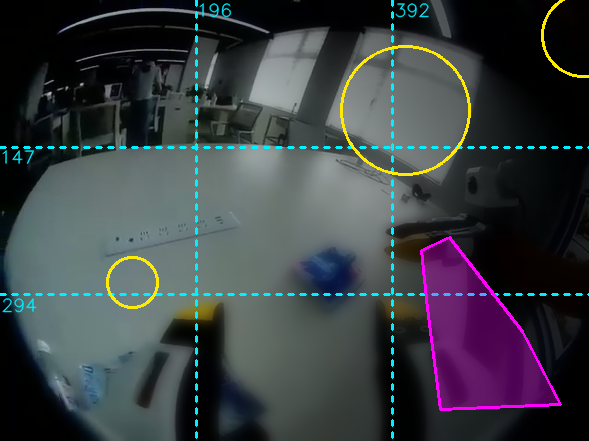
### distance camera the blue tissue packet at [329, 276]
32.3 centimetres

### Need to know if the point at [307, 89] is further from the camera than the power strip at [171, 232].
Yes

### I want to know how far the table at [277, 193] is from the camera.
58.0 centimetres

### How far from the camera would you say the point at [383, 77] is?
178.7 centimetres

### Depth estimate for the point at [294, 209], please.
53.0 centimetres

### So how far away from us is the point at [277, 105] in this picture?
316.0 centimetres

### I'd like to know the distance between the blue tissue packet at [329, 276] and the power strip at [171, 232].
30.7 centimetres

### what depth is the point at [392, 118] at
188.9 centimetres

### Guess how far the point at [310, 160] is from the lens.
104.0 centimetres

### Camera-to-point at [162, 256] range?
26.4 centimetres

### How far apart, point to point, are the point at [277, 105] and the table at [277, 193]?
329.2 centimetres

